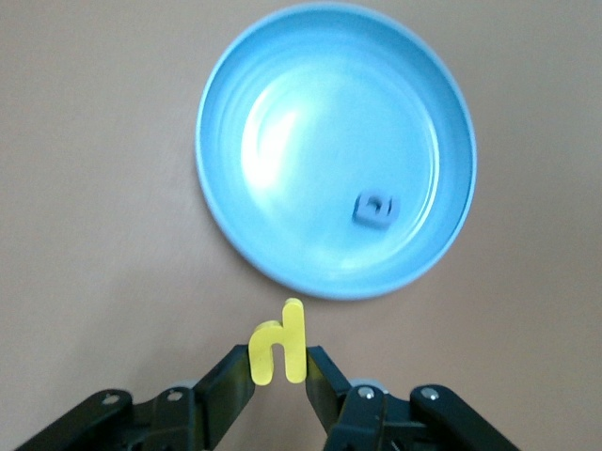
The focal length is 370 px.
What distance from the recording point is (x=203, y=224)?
237 millimetres

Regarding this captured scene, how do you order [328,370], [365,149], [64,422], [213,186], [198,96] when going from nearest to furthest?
[64,422], [328,370], [213,186], [198,96], [365,149]

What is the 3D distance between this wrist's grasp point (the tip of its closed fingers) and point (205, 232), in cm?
10.6

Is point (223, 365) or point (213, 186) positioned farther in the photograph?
point (213, 186)

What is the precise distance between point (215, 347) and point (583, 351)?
306mm

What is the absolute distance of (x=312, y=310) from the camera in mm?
250

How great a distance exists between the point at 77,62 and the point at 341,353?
0.26m

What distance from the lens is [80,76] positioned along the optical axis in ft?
0.74

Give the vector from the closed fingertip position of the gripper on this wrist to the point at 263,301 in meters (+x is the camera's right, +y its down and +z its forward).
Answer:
(-0.015, -0.010, 0.079)

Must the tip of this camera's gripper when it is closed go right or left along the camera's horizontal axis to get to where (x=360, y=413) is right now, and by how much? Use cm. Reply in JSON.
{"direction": "right", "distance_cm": 2.7}

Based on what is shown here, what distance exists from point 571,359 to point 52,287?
15.42 inches

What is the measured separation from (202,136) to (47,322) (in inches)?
5.58

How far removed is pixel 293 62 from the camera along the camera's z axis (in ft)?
0.84

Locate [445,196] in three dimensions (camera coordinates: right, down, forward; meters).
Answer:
(0.105, -0.022, 0.268)

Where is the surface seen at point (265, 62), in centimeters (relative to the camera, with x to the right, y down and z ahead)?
(-2.5, -11.2, 24.7)

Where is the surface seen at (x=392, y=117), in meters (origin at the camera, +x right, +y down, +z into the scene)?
(0.067, -0.082, 0.272)

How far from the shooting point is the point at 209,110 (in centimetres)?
22.5

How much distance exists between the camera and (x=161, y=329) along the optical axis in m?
0.23

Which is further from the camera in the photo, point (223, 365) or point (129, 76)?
point (129, 76)

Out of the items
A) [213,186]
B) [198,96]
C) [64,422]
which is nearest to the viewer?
[64,422]

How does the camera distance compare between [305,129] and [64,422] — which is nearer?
[64,422]

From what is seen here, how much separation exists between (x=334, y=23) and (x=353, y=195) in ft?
0.40

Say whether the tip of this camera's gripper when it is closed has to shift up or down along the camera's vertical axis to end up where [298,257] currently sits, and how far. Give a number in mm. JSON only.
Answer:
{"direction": "up", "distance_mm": 39}

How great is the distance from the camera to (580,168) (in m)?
0.32

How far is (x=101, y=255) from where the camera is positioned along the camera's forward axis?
220 mm

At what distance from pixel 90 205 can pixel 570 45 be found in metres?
0.42

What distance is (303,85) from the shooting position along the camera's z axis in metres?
0.26
